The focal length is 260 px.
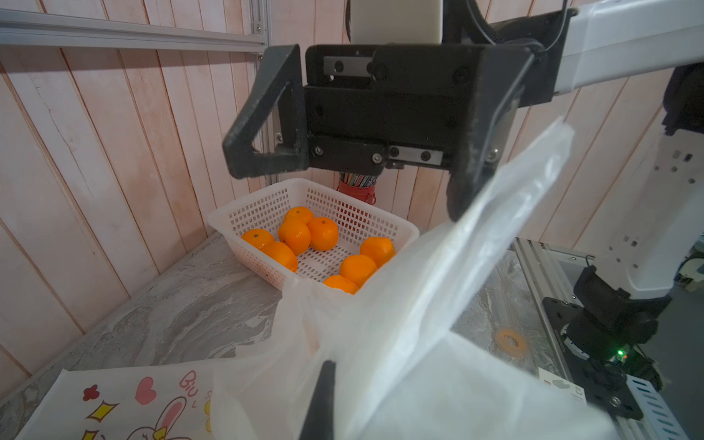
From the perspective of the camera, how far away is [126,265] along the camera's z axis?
43.9cm

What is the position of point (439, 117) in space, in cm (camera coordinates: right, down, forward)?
(4.6, -5.1, 14.0)

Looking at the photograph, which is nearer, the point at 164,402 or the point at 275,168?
the point at 275,168

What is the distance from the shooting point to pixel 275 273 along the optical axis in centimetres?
43.1

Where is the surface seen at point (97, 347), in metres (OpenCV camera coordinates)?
(-0.378, 0.177, 0.362)

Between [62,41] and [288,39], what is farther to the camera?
[288,39]

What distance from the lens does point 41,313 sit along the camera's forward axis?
0.338 m

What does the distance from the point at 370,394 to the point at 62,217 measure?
0.499 metres

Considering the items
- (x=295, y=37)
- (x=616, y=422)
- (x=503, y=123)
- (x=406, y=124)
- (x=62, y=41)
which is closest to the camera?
(x=503, y=123)

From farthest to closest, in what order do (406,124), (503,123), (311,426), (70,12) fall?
(70,12)
(406,124)
(503,123)
(311,426)

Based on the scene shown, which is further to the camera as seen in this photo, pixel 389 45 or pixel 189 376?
pixel 189 376

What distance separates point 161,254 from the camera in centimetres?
50.3

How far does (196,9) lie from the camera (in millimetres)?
485

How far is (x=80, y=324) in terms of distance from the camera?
38.5 centimetres

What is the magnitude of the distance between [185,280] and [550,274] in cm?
78.2

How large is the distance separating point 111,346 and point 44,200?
21.1cm

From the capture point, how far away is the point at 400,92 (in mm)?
137

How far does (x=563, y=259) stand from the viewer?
66.3 centimetres

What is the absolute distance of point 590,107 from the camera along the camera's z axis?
562 millimetres

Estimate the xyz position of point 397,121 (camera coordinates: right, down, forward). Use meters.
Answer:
(0.025, -0.051, 0.146)

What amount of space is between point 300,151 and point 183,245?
530mm

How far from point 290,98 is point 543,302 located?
606 mm

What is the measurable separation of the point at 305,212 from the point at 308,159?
17.63 inches
